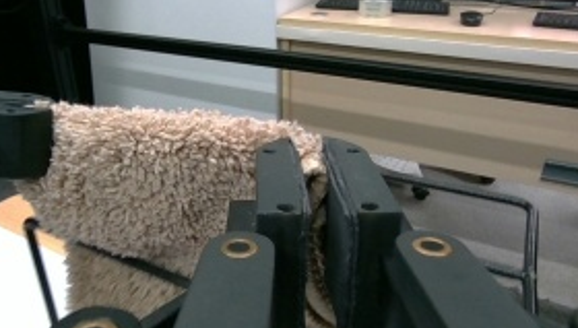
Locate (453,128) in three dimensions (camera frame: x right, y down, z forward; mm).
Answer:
(479, -104, 1334)

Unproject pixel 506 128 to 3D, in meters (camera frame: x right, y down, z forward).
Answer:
(0.602, -0.099, 1.268)

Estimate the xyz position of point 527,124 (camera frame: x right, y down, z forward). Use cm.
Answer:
(64.3, -10.8, 123.7)

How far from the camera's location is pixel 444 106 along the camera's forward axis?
1313 millimetres

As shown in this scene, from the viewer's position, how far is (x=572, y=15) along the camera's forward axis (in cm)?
128.3

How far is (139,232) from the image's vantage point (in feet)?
0.477

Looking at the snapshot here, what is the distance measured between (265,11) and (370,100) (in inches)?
16.84

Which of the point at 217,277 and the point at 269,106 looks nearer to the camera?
the point at 217,277

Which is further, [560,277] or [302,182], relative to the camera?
[560,277]

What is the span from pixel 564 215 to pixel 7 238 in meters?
1.816

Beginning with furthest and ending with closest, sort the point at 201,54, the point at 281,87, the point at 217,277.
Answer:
the point at 281,87, the point at 201,54, the point at 217,277

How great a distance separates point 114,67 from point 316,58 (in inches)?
40.27

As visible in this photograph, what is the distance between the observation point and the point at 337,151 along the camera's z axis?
10.1cm

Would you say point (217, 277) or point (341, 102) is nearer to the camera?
point (217, 277)

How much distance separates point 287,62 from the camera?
1.107 meters

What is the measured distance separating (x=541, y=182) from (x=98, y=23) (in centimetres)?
159.4

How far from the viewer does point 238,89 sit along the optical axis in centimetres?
155.3

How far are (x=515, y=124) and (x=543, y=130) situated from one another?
71 mm

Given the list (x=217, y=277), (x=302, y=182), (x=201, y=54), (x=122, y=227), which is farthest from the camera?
(x=201, y=54)

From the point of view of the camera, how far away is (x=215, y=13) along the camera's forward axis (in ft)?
4.721

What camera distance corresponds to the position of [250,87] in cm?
152.7

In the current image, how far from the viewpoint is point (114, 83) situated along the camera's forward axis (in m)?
1.778

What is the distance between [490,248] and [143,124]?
1610 mm
